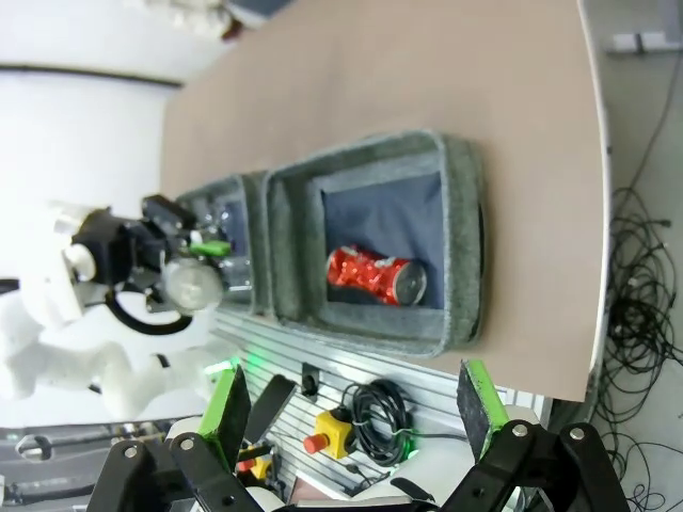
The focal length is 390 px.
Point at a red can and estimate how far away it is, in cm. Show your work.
Location: (375, 273)
Edges: (372, 296), (380, 257)
Span in pixels = sqrt((380 - 372)^2 + (296 - 257)^2) = 40 px
Actual span ≈ 4.6 cm
Depth = focal length * actual span / span in pixels = 390 * 4.6 / 40 = 44.8 cm
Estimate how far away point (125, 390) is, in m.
0.906
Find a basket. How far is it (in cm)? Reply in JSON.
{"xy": [464, 246], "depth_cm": 35.4}
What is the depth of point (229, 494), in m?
0.074
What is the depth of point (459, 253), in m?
0.350
